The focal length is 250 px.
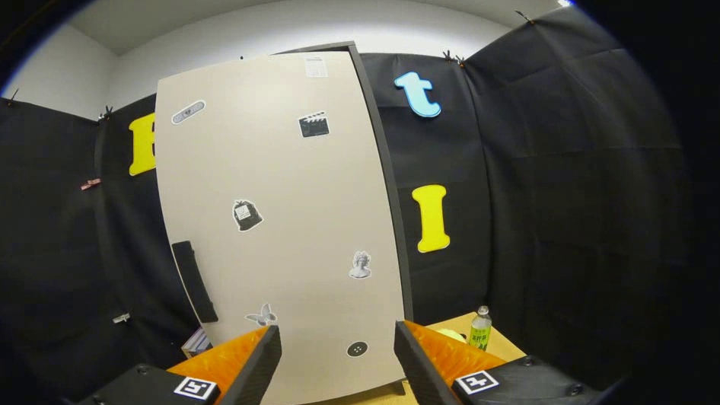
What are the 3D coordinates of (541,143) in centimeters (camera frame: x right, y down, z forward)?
(70.5, -27.6, 75.2)

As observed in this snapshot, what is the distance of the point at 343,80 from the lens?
0.355 meters

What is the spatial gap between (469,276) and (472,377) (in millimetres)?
1130

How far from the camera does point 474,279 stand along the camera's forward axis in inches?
41.35

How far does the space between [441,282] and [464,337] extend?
1.154ft

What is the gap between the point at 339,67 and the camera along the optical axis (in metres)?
0.353

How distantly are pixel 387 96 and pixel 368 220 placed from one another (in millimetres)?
766

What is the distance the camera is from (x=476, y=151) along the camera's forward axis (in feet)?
3.333

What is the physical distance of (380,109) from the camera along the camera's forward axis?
91.2 centimetres

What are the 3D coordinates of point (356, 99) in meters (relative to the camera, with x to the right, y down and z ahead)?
(-0.002, -0.186, 0.362)

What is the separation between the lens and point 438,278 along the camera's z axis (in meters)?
1.013

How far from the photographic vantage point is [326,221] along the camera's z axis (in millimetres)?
339

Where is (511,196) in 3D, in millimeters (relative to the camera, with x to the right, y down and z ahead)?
(656, -46, 937)

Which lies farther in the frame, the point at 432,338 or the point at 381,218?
the point at 381,218

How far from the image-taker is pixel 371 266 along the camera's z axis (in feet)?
1.177

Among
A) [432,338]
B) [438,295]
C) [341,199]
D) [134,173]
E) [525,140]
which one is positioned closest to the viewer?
[432,338]

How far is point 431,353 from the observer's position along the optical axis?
0.099 metres

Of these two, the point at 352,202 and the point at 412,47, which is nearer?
the point at 352,202

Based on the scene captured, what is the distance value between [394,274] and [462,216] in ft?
2.474

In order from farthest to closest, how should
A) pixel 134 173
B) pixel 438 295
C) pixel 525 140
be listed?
pixel 438 295 > pixel 525 140 > pixel 134 173

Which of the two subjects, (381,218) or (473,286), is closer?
(381,218)

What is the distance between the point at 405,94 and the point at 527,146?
552 mm

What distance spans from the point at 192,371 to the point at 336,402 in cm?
67.0
